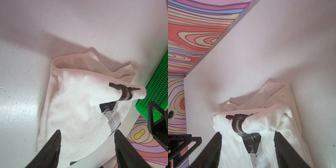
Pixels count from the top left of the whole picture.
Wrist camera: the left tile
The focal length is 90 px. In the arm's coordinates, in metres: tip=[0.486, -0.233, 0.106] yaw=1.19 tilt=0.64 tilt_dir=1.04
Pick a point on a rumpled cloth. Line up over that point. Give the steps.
Rumpled cloth: at (76, 101)
Where the gripper would land: (60, 99)
Gap right in the image: about 0.024 m
Gap up in the image: about -0.016 m
Image right, in the arm's axes = (cos(yaw), sin(yaw)) = (cos(1.19), sin(1.19)) = (0.372, 0.928)
Image up, in the arm's axes = (-sin(yaw), cos(yaw)) = (-0.928, 0.372)
Move = gap right * image right + gap up * image up = 0.024 * (0.372, 0.928) + (-0.016) * (-0.928, 0.372) = (0.024, 0.016) m
Target = tip + move = (0.486, -0.233) + (0.024, 0.016) = (0.510, -0.217) m
Length of the move = sqrt(0.024^2 + 0.016^2) = 0.029 m
Lined up before the move (within 0.02 m)? 0.029 >= 0.02, so no
